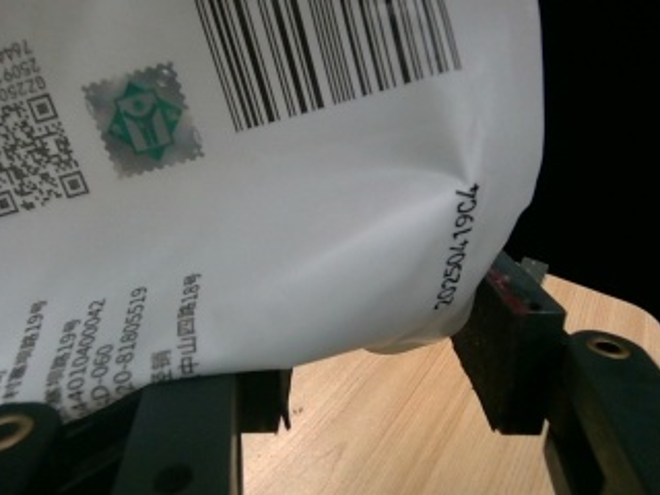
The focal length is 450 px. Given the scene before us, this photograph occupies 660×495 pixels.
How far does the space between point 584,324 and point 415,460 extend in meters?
0.169

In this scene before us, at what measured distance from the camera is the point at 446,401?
0.799 feet

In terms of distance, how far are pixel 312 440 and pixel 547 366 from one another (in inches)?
6.67

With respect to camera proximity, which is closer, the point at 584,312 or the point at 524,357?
the point at 524,357

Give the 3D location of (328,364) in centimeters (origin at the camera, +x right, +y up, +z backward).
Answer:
(-0.1, -6.8, -26.1)

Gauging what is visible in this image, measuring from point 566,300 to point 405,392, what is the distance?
0.159m

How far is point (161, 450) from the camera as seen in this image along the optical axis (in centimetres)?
5.1

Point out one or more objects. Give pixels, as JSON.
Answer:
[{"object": "white pouch", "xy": [234, 207]}]

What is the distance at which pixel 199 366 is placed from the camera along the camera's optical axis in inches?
2.45

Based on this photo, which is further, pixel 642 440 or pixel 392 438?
pixel 392 438

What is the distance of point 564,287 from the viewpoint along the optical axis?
33.9 centimetres

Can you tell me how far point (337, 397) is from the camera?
9.48 inches

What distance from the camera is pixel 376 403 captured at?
239 millimetres

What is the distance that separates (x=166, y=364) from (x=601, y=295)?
35.4 centimetres

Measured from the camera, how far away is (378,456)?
21.3cm

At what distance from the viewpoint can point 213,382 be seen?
6.2 cm

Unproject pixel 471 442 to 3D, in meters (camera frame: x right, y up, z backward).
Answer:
(0.071, -0.097, -0.222)
